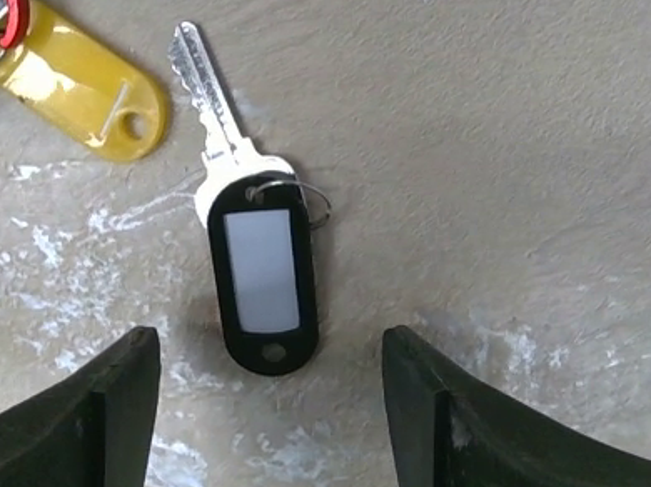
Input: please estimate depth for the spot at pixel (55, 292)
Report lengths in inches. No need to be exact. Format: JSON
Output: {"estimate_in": 6}
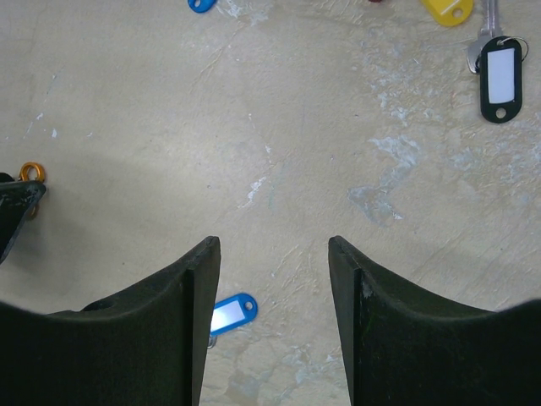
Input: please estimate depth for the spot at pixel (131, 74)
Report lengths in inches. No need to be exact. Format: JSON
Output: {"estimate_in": 10}
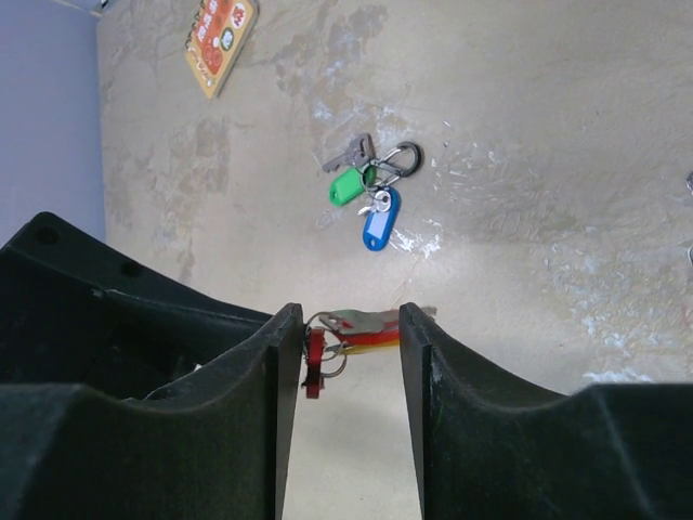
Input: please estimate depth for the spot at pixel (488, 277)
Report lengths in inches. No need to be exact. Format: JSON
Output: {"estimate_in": 10}
